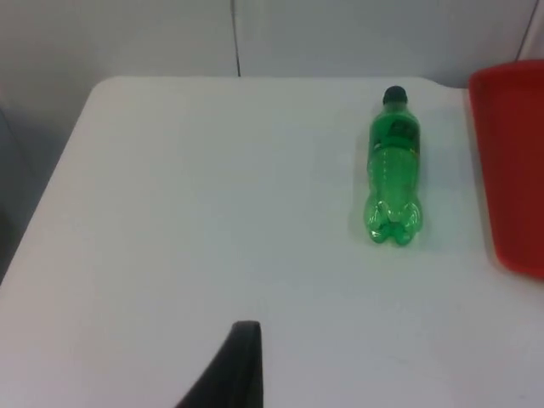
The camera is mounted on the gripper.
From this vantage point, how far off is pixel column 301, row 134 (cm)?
68.2 centimeters, roughly.
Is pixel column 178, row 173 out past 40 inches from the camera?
no
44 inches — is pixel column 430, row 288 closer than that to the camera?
yes
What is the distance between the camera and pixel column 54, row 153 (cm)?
Pixel column 54, row 153 sits about 90.8 centimeters away.
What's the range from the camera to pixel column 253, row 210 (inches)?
23.4 inches or so.
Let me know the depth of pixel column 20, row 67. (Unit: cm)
78.0 centimeters.
